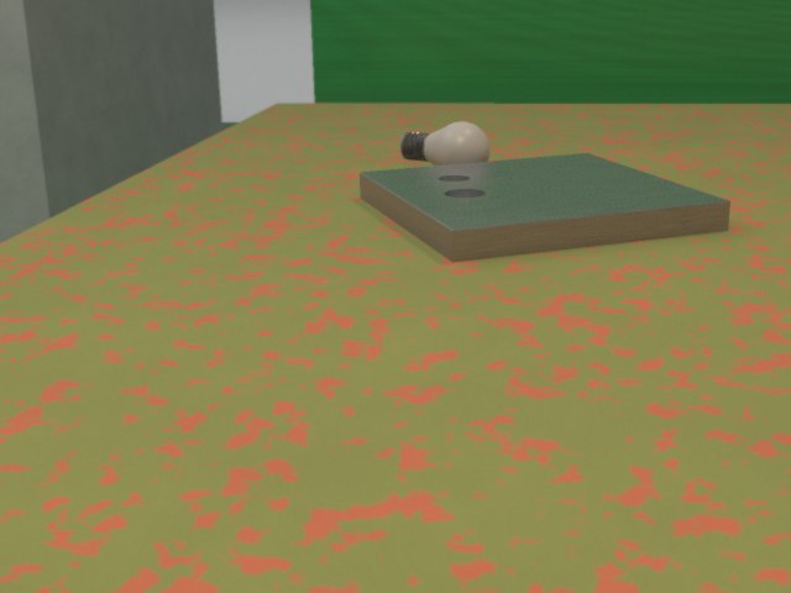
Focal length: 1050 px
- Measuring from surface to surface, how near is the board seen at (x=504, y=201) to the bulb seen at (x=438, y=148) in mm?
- approx. 10 mm
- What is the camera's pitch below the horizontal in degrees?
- approx. 18 deg
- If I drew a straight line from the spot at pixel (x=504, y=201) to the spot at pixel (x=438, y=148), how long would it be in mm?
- approx. 119 mm
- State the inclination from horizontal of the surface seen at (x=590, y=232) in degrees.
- approx. 90 deg
